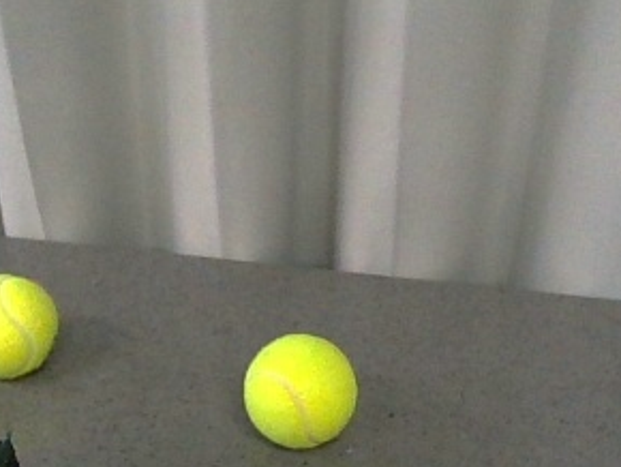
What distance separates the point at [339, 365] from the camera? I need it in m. 0.507
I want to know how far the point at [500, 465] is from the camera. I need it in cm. 50.1
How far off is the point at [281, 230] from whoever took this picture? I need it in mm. 722
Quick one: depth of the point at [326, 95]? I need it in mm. 660
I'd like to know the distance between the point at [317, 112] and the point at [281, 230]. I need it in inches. 4.3
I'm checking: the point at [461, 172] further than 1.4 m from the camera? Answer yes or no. No.
